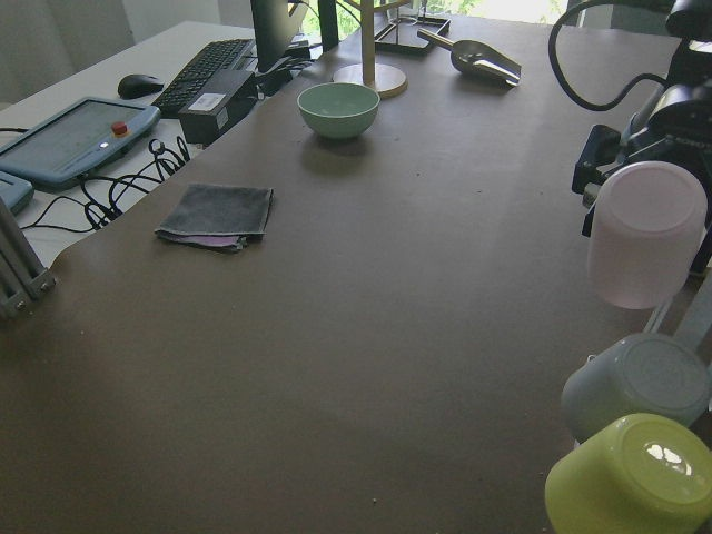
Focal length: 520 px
| camera depth of pixel 353,146 (centimeters) | 83 |
| range to pixel 35,269 (centimeters) | 57 |
| camera range to pixel 323,512 (centimeters) | 40 |
| pixel 327,27 depth (centimeters) | 119 |
| greater camera distance (pixel 118,323, pixel 126,68) | pixel 126,68 |
| pixel 35,269 ↔ pixel 327,27 distance (centimeters) | 88 |
